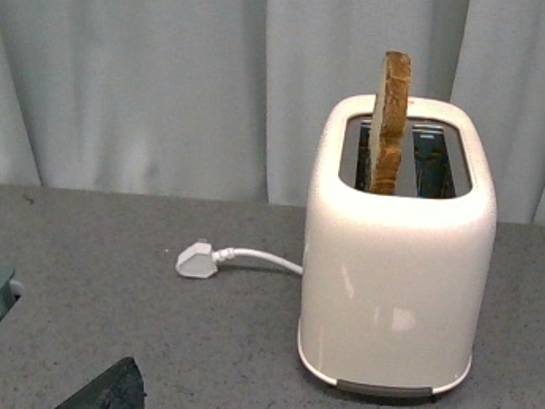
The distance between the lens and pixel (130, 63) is 70 cm.
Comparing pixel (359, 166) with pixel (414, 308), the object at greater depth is pixel (359, 166).
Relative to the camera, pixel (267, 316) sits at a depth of 55 cm.
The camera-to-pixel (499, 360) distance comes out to 50 cm.
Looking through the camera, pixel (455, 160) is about 46 cm away.
